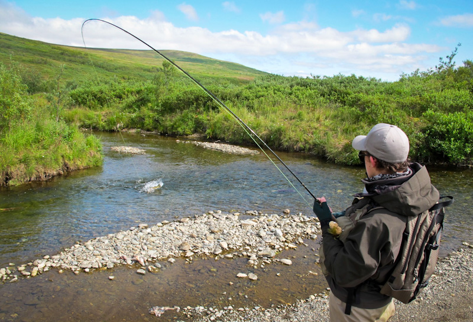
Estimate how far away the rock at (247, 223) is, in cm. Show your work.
Endpoints: (240, 223), (256, 223)
Actual size ≈ 36.6 cm
Size in pixels = 256 - 240 = 16 px
Focal length ≈ 340 px
Depth = focal length * actual size / size in pixels = 340 * 36.6 / 16 = 777.8 cm
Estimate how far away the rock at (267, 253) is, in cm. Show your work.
Endpoints: (257, 252), (275, 254)
Actual size ≈ 34.8 cm
Size in pixels = sqrt((275 - 257)^2 + (254 - 252)^2) = 18 px
Depth = focal length * actual size / size in pixels = 340 * 34.8 / 18 = 657.3 cm
